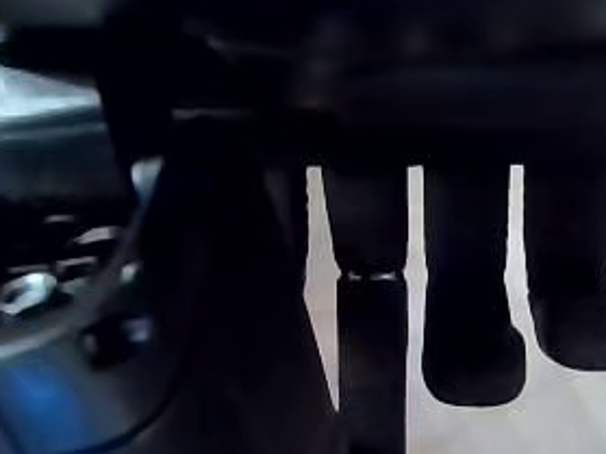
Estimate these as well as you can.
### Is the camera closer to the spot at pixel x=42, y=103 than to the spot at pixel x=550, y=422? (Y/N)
Y.

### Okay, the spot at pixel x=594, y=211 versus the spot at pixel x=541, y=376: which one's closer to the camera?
The spot at pixel x=594, y=211.

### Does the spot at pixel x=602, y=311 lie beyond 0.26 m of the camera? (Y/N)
N.

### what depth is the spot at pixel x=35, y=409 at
0.046 m.

